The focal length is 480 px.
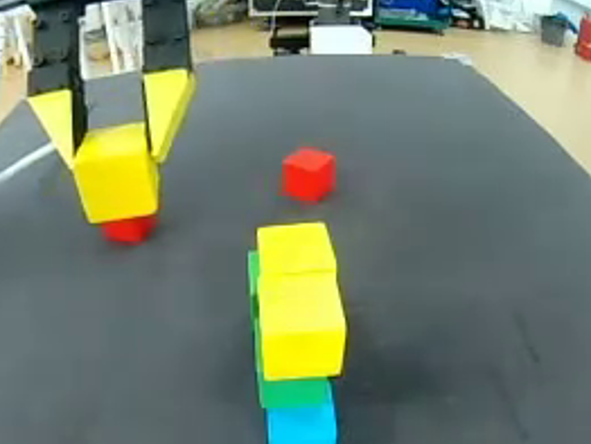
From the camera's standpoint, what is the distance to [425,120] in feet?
1.66

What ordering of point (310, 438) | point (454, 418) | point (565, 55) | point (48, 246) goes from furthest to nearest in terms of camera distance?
1. point (565, 55)
2. point (48, 246)
3. point (454, 418)
4. point (310, 438)

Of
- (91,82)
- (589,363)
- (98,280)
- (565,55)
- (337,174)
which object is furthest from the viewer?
(565,55)

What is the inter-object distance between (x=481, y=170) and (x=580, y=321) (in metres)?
0.19

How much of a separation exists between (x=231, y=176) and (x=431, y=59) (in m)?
0.43

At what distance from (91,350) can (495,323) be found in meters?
0.25

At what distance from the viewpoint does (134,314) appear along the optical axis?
284 mm

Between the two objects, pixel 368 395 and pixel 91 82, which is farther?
pixel 91 82

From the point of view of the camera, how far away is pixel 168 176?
1.358 ft

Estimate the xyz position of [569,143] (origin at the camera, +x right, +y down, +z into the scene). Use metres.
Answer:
(1.440, -0.473, 2.220)

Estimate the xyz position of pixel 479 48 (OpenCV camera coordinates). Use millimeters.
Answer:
(1455, -1446, 3476)

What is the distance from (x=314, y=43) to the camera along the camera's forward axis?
8.318 ft

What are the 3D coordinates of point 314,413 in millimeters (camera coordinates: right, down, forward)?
(9, 83, 195)

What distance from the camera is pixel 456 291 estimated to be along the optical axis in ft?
0.98

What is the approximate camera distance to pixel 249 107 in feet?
1.74

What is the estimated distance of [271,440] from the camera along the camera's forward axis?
19.3 centimetres

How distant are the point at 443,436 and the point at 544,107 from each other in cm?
289.4

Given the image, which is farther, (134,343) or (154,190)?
(134,343)

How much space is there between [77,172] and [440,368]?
0.21 meters

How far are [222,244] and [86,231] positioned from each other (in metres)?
0.12

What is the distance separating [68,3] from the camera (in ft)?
0.63

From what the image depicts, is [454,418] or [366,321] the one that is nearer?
[454,418]

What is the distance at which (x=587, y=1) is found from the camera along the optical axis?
3626mm
